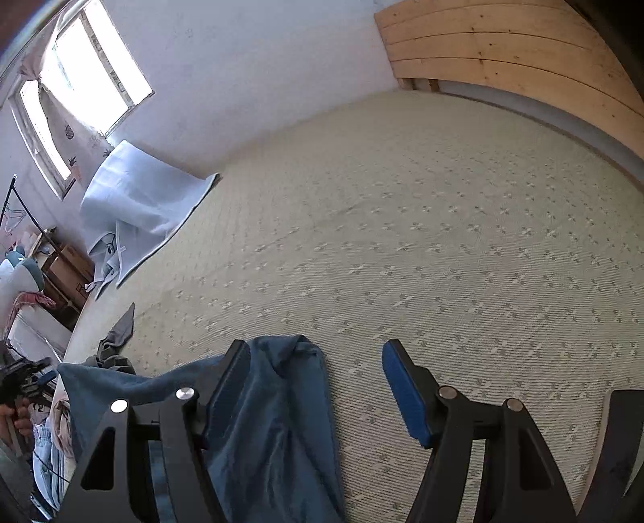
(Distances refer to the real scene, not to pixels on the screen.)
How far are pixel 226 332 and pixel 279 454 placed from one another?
0.626ft

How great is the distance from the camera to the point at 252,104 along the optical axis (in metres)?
0.935

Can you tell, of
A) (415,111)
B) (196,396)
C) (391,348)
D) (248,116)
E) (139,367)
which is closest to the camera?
(196,396)

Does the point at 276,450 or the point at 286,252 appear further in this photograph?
the point at 286,252

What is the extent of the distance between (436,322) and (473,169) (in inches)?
11.85

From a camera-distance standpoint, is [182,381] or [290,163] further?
[290,163]

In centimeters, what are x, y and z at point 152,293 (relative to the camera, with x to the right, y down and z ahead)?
(-39.4, 3.5, 49.6)

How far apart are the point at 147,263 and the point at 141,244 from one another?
0.539 feet

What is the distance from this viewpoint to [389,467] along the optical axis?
150 millimetres

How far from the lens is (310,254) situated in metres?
0.350

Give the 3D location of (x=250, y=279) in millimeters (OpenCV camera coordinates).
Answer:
(-103, 1, 369)

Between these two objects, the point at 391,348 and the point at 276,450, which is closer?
the point at 391,348

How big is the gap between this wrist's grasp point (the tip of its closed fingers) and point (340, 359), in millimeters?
114

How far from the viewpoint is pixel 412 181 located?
37.2cm

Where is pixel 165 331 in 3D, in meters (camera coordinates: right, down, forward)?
(-0.277, 0.096, 0.381)

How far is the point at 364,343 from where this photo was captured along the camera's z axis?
23.4 cm

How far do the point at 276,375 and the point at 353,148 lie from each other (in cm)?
54.1

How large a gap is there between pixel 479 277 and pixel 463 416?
209mm

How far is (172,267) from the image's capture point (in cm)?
52.7

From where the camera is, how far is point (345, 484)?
0.493 feet

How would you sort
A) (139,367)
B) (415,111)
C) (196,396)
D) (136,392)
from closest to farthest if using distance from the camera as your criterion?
(196,396) → (136,392) → (139,367) → (415,111)

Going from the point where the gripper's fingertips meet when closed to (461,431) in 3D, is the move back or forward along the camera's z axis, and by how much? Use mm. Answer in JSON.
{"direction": "back", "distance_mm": 73}

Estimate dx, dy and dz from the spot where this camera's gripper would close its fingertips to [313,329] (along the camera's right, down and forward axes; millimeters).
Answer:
(-7, 19, 140)

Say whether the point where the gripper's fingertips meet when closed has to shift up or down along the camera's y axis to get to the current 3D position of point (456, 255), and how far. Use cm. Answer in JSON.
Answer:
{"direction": "up", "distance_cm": 6.3}

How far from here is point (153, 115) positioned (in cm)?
82.1

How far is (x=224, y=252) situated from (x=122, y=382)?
0.992 ft

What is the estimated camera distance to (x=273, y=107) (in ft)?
3.169
